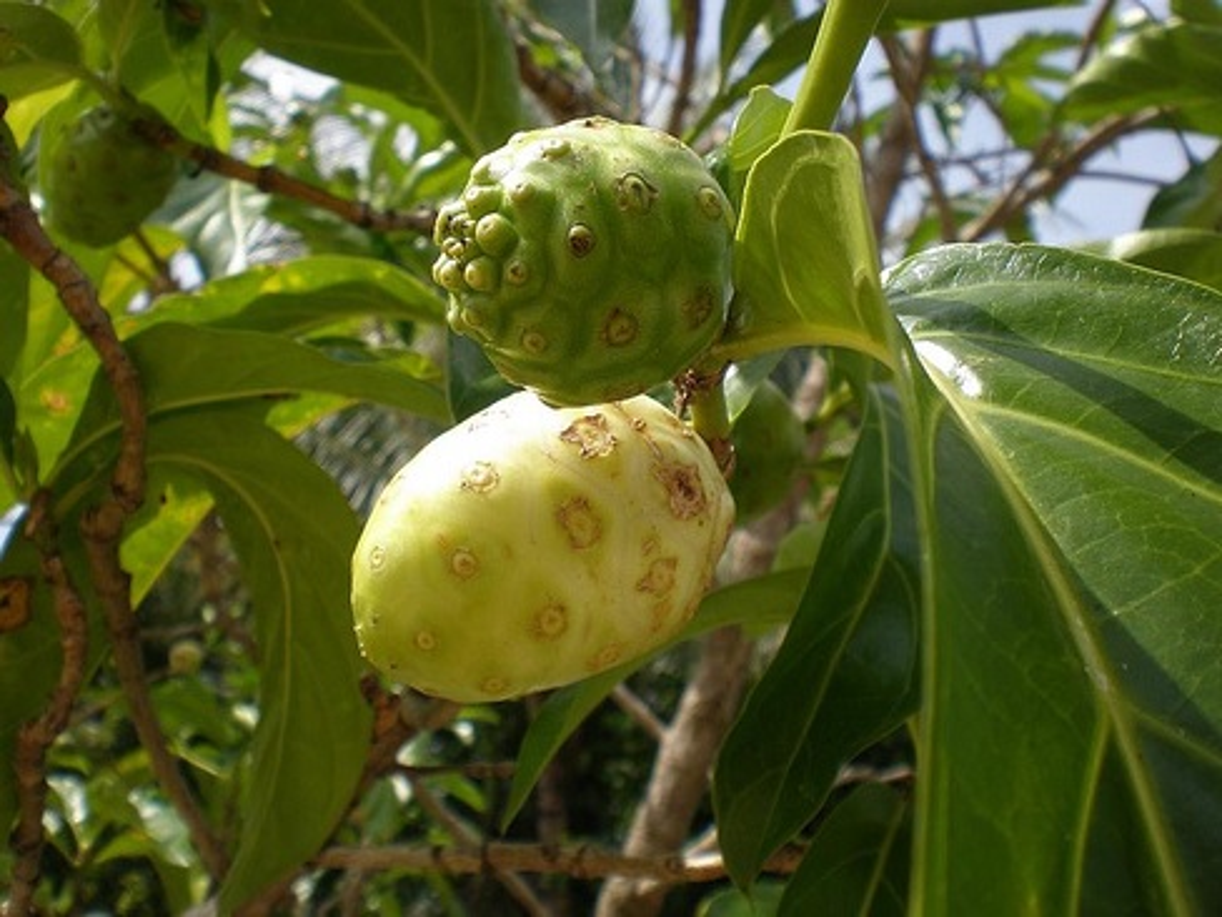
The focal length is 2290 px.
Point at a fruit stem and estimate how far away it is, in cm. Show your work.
Location: (709, 412)
Endpoints: (697, 367), (727, 477)
Apparent size = sqrt((727 - 697)^2 + (477 - 367)^2) = 114 px
Real size ≈ 2.6 cm
Distance from the camera = focal length * real size / apparent size = 2290 * 2.6 / 114 = 52.2 cm
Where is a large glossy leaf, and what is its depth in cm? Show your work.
Location: (830, 662)
Endpoints: (744, 883), (895, 407)
Apparent size = sqrt((895 - 744)^2 + (883 - 407)^2) = 499 px
Real size ≈ 12.0 cm
Distance from the camera = focal length * real size / apparent size = 2290 * 12.0 / 499 = 55.1 cm
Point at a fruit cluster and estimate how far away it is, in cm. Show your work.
Location: (569, 449)
Endpoints: (494, 700), (634, 129)
Apparent size = sqrt((634 - 494)^2 + (700 - 129)^2) = 588 px
Real size ≈ 12.0 cm
Distance from the camera = focal length * real size / apparent size = 2290 * 12.0 / 588 = 46.7 cm
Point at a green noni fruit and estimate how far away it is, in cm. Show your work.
Location: (539, 547)
Endpoints: (359, 622), (714, 472)
Apparent size = sqrt((714 - 359)^2 + (622 - 472)^2) = 385 px
Real size ≈ 8.0 cm
Distance from the camera = focal length * real size / apparent size = 2290 * 8.0 / 385 = 47.6 cm
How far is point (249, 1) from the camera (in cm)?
67.6
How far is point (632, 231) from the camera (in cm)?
44.7
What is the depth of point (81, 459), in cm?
66.0
